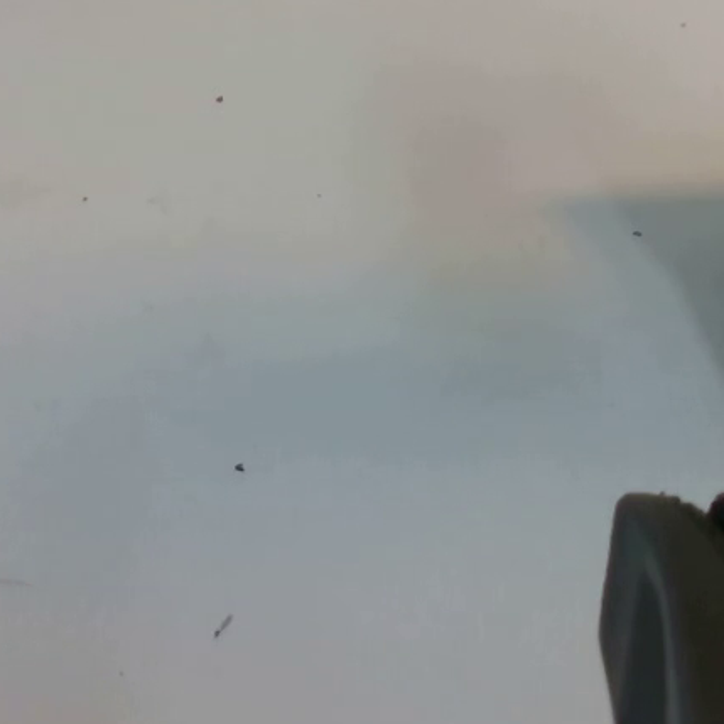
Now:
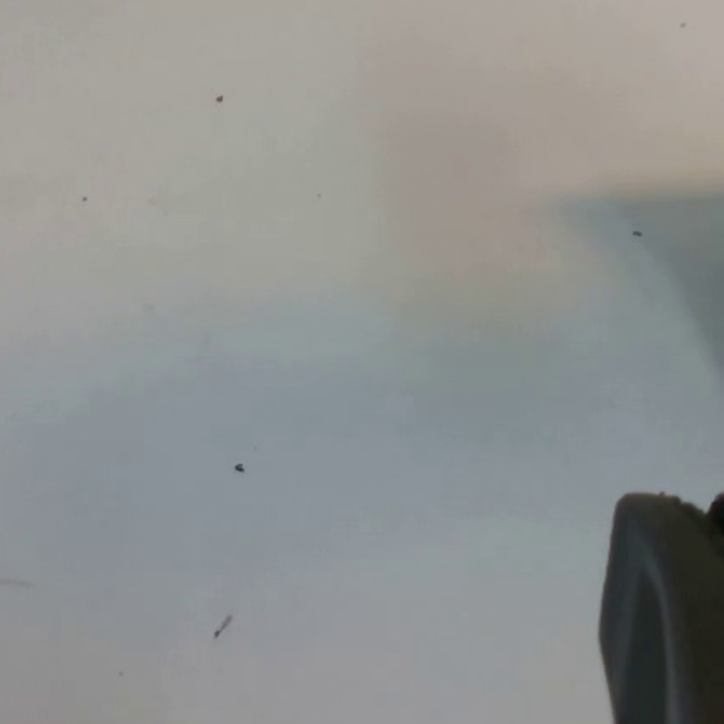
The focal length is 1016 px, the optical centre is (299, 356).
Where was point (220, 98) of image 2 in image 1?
[219, 99]
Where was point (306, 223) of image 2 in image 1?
[305, 224]
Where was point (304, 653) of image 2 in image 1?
[303, 655]
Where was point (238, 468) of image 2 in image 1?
[238, 468]
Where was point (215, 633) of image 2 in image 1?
[214, 634]
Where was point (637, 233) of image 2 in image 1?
[637, 233]
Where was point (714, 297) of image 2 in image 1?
[715, 298]
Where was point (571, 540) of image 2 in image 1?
[571, 541]
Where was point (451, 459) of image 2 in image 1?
[450, 460]
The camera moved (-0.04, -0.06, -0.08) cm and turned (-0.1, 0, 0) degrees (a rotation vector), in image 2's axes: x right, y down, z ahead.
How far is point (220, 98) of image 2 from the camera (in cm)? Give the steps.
Match in image 1: (219, 99)
Lens distortion: small
Corrected for the turn = (219, 99) rotated by (0.1, 0, 0) degrees = (219, 97)
Shift in x = 219 - 220 = -1 px, too small to triangulate
Depth by eye ~ 48.7 cm
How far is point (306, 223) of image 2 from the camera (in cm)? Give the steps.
Match in image 1: (305, 224)
Lens distortion: small
Corrected for the turn = (305, 224) rotated by (0.1, 0, 0) degrees = (305, 222)
Shift in x = 305 - 306 = -1 px, too small to triangulate
Depth by eye ~ 40.7 cm
